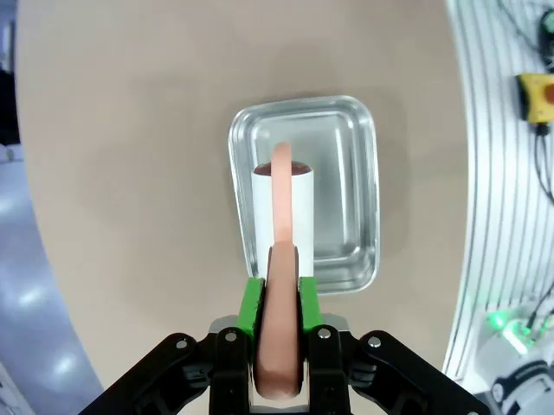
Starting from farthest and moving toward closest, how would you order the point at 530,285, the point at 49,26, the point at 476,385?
the point at 476,385
the point at 530,285
the point at 49,26

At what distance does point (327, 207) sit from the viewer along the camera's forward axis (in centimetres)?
33.4

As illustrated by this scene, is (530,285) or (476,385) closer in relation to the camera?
(530,285)

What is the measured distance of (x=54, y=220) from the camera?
38.7cm

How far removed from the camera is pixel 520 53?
369 millimetres

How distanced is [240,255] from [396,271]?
0.185 meters

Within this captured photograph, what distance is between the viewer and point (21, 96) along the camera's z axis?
341 mm

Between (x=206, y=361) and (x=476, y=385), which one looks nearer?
(x=206, y=361)

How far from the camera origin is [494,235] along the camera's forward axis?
1.515 feet

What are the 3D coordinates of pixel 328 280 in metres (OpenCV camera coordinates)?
(0.054, 0.070, 0.316)

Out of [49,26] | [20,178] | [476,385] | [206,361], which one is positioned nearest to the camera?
[206,361]

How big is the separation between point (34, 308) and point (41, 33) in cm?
193.3

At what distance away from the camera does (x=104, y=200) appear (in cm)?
36.5

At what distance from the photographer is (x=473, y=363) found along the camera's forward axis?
0.523 metres

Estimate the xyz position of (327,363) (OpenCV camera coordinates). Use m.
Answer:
(0.017, 0.049, 0.094)

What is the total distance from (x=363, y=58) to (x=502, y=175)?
342 mm

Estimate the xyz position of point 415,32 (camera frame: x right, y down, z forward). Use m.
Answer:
(0.147, -0.191, 0.272)

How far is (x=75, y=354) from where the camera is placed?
158.8 cm

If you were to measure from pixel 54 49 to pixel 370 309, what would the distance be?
1.808 ft

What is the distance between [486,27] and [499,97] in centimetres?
12.2

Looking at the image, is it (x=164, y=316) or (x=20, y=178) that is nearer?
(x=164, y=316)

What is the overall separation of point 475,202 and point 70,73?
641mm

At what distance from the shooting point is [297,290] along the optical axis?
0.151m
